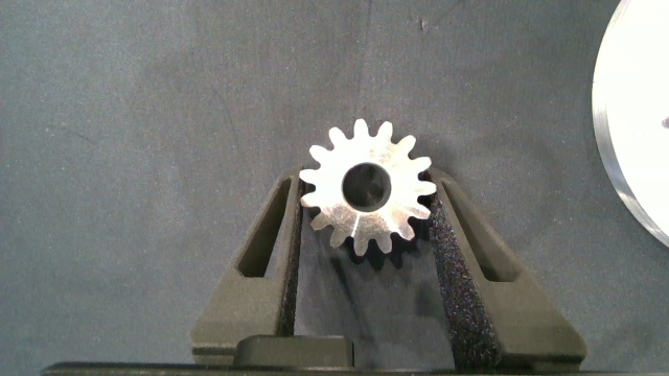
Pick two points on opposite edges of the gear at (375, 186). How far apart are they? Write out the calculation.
True size ≈ 3.8 cm
Endpoints: (316, 189), (434, 184)
Size in the image = √((434 - 316)² + (189 - 184)²) = 118 px
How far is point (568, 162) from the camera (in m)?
0.127
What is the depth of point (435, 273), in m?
0.130
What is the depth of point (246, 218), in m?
0.133
